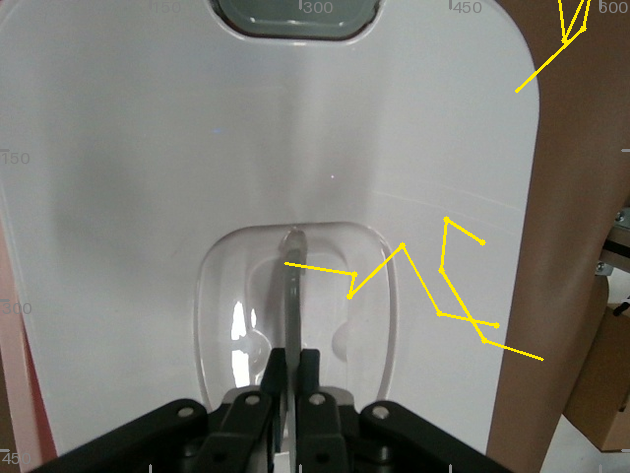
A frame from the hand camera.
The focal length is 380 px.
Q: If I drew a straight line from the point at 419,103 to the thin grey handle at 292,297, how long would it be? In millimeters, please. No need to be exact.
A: I'd say 104 millimetres.
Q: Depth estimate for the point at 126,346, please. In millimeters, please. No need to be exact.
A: Estimated at 189 millimetres.
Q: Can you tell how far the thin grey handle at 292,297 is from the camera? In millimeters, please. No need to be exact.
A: The thin grey handle at 292,297 sits about 149 millimetres away.
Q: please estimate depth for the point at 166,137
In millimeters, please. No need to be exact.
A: That's 168 millimetres.
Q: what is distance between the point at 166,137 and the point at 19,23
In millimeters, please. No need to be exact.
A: It's about 65 millimetres.
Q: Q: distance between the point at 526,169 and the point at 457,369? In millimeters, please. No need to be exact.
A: Best guess: 109 millimetres.
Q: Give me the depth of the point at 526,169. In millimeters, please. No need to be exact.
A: Maybe 173 millimetres.
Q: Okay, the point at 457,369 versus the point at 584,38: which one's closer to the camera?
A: That's the point at 457,369.
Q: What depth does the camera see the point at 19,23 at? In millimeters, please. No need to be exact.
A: 147 millimetres or so.
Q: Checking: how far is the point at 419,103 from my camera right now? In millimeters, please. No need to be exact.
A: Looks like 173 millimetres.
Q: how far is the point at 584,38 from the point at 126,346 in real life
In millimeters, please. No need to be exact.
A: Estimated: 444 millimetres.
